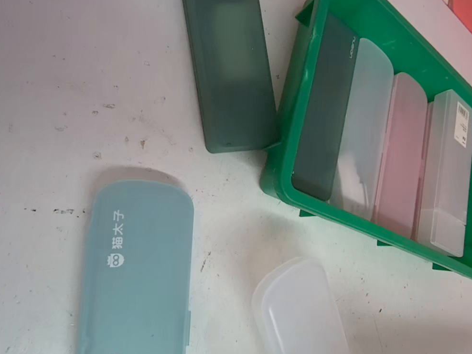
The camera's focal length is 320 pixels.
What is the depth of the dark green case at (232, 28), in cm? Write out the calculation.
Actual span ~ 7.1 cm
Endpoints: (188, 35), (262, 24)
Span in the image = sqrt((262 - 188)**2 + (35 - 24)**2) = 75 px
Depth = focal length * actual span / span in the image = 320 * 7.1 / 75 = 30.3 cm
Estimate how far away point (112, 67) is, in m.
0.256
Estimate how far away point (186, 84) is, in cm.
28.8
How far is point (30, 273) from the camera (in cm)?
21.8
